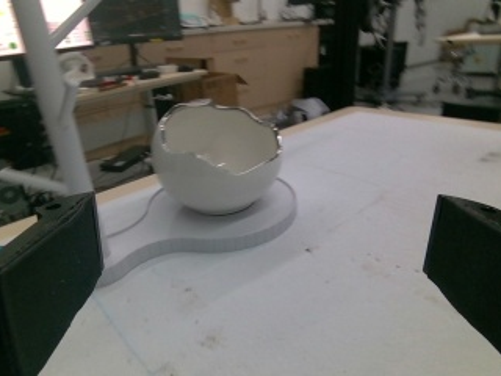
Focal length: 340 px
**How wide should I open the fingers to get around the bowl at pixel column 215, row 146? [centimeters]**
12.5

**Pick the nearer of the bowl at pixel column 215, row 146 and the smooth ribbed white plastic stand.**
smooth ribbed white plastic stand

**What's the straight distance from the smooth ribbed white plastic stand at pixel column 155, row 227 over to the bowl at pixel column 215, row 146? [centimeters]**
12.5

